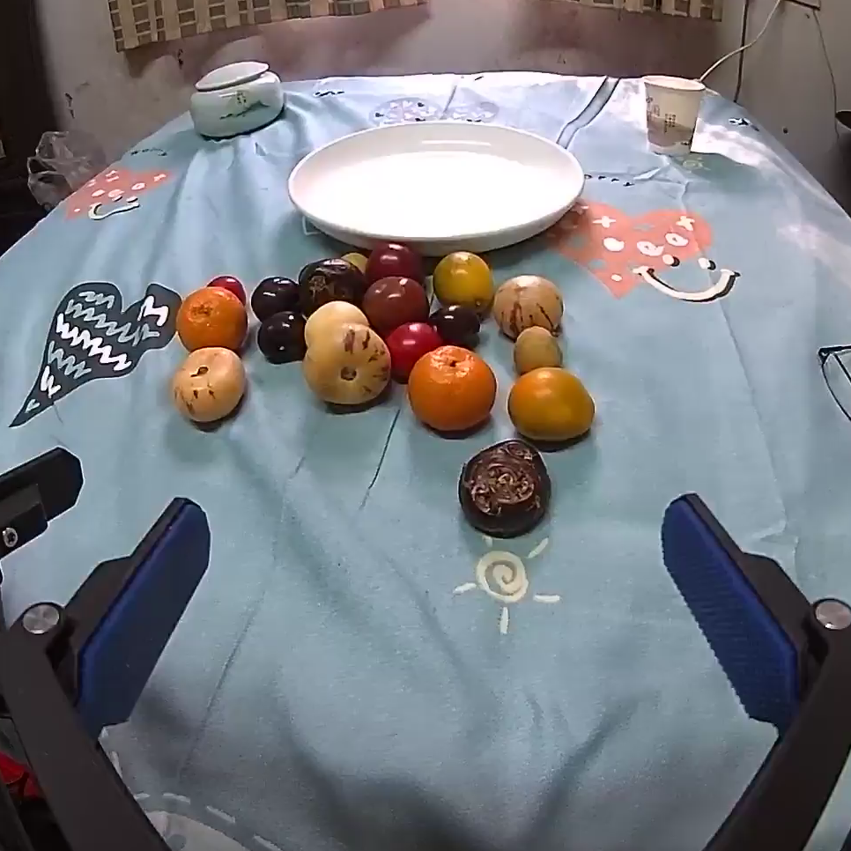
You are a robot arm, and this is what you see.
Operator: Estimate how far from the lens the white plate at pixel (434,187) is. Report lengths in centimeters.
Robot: I'd say 48.7 centimeters.
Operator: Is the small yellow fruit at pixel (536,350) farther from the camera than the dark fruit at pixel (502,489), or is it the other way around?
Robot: The small yellow fruit sits farther back.
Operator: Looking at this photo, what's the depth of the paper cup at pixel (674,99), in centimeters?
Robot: It's roughly 50.0 centimeters from the lens.
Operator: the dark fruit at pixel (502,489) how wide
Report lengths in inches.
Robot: 1.6 inches wide.
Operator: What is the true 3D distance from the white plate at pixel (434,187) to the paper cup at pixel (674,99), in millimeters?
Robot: ~283 millimeters
